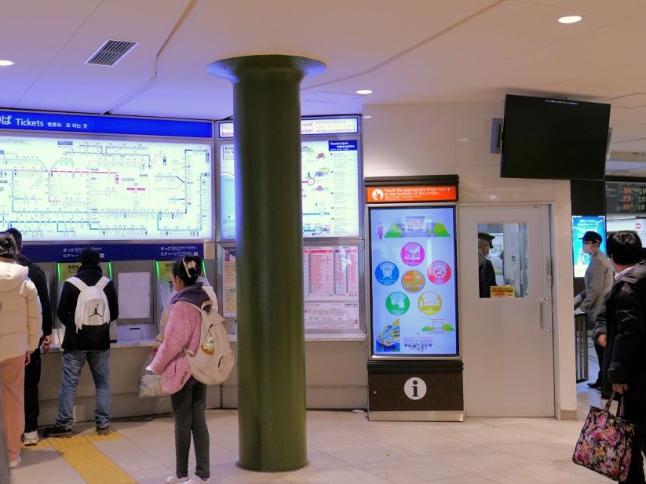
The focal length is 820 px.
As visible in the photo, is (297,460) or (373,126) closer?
(297,460)

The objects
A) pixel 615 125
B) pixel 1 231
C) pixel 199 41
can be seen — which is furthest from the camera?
pixel 615 125

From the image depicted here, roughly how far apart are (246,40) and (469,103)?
2.99m

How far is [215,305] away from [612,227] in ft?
42.5

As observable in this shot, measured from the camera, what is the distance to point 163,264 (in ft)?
26.7

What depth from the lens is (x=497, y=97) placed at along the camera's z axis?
7.60 metres

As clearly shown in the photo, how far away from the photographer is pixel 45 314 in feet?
22.4

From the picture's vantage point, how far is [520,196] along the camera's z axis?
7.74 metres

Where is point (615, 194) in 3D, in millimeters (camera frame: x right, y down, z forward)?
(5290, -871, 15103)

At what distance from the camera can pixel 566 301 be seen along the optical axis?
777 centimetres

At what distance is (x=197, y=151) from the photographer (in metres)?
8.28

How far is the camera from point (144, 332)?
8.10 metres

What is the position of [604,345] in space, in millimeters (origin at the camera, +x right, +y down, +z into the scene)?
(1726, 637, 5150)

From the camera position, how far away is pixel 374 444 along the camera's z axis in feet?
21.8

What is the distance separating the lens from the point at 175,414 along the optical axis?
5279 millimetres

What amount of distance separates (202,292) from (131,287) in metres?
3.08

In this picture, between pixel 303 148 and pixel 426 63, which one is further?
pixel 303 148

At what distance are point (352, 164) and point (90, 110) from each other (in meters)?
2.59

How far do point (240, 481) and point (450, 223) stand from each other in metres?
3.29

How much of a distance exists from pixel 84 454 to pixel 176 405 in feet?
4.96

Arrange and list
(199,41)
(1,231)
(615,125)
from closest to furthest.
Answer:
(199,41) → (1,231) → (615,125)

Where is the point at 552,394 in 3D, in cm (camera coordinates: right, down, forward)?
(212, 141, 776)

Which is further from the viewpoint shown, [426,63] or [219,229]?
[219,229]
